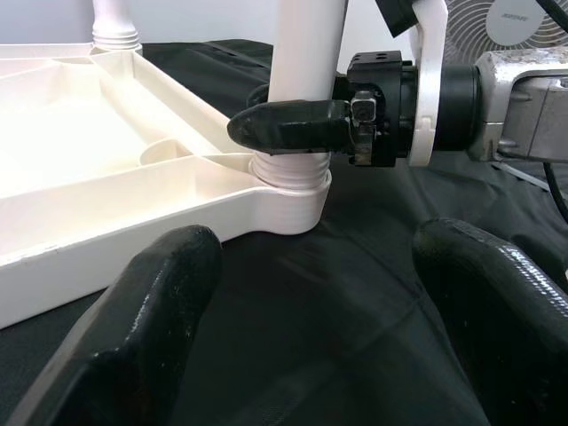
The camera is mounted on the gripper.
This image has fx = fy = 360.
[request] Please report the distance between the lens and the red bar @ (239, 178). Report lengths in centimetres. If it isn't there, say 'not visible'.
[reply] not visible
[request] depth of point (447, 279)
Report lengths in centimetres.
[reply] 8.3
